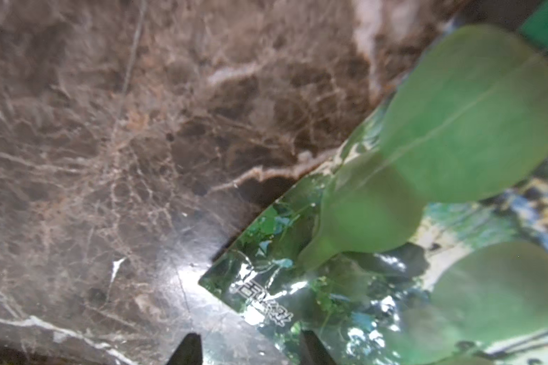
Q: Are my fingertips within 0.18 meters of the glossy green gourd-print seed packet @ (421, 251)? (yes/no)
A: yes
